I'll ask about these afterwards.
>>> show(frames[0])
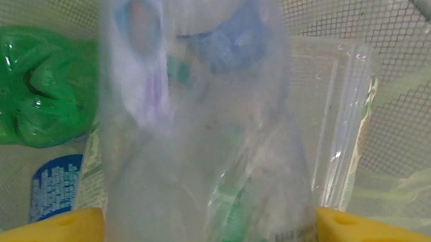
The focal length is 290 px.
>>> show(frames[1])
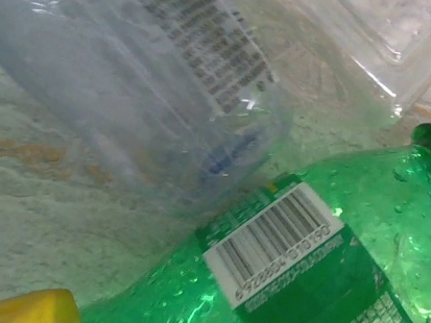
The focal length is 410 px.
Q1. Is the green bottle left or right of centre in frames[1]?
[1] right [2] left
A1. [1] right

